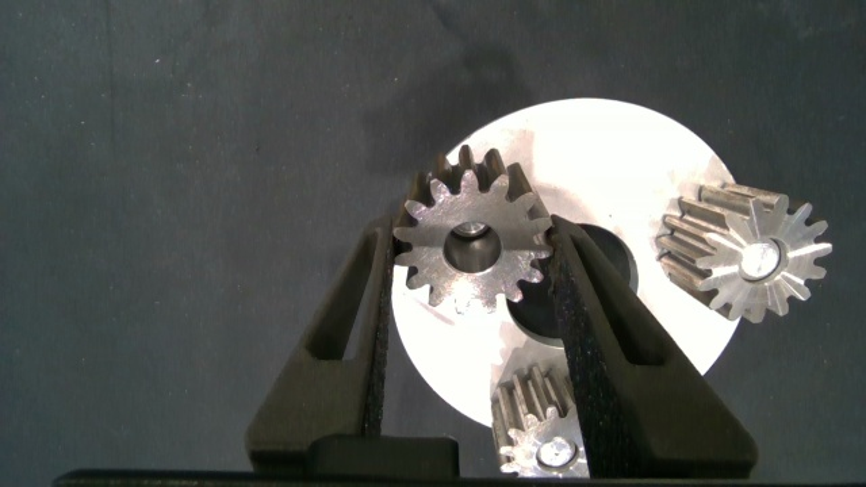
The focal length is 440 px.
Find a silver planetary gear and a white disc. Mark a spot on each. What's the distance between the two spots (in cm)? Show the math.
Silver planetary gear: pixel (740, 249), depth ≈ 13.4 cm
White disc: pixel (612, 160), depth ≈ 15.2 cm
Offset across the image ≈ 4.5 cm
Depth offset = 15.2 - 13.4 = 1.8 cm
Distance = √(offset across the image² + depth offset²) = √(4.5² + 1.8²) = 4.8 cm
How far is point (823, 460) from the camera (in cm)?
19.9
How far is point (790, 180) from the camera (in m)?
0.16
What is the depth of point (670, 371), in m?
0.07
